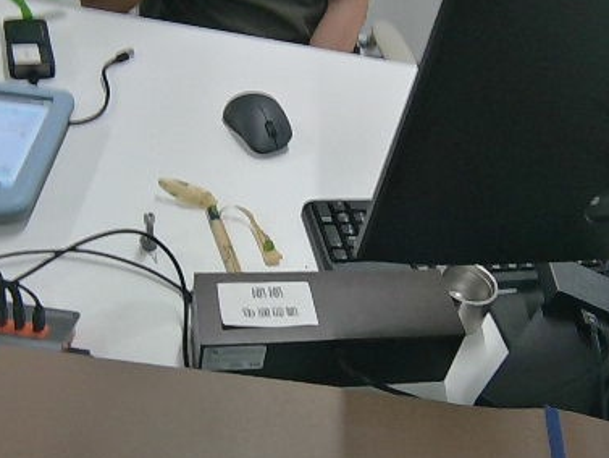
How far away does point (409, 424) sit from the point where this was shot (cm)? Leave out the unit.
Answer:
51.3
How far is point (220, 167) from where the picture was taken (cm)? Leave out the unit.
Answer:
86.2
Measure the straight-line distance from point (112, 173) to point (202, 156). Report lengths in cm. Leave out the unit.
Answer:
10.7
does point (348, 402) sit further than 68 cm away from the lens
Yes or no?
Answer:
No
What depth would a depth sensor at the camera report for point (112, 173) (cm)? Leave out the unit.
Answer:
82.5
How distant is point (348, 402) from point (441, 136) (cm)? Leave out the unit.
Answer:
19.4
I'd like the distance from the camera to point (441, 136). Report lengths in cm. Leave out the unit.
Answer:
50.1
